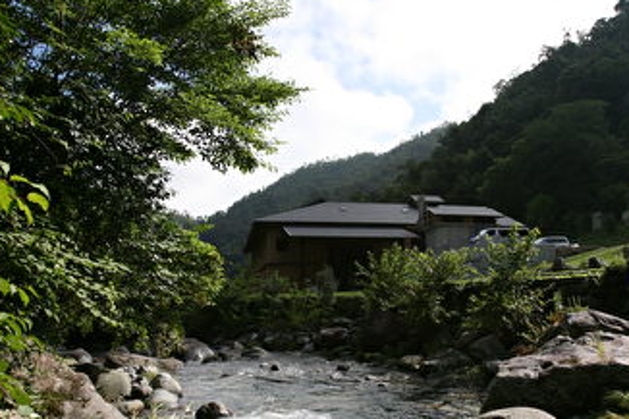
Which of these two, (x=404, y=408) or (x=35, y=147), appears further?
(x=404, y=408)

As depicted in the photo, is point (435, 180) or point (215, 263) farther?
point (435, 180)

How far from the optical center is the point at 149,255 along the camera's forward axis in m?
9.77

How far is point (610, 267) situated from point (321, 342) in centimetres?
1168

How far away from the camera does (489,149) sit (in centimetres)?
6569

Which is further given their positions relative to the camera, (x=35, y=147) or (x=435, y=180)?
(x=435, y=180)

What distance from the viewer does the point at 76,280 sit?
19.2 ft

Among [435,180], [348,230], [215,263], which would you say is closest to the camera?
[215,263]

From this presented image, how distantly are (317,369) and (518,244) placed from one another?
7461 mm

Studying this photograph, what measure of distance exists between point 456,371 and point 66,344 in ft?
41.7

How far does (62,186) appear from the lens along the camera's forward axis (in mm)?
7902

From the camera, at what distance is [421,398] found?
1099 centimetres

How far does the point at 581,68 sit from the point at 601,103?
11197 mm

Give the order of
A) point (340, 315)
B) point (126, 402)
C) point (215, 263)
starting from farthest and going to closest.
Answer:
point (340, 315) → point (215, 263) → point (126, 402)

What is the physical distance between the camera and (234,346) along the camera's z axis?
21669 mm

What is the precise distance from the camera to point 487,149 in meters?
65.5

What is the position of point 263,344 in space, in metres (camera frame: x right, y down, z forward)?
(-2.24, 6.17, 22.51)

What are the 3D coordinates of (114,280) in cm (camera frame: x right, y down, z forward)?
(-346, 132, 921)

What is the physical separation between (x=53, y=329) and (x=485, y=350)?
10.8 meters

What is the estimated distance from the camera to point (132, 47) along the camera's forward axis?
10.1 m

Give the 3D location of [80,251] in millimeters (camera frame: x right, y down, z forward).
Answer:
(-3477, 700, 7991)

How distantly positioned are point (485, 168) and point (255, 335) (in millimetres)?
47783

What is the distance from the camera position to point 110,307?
704 centimetres
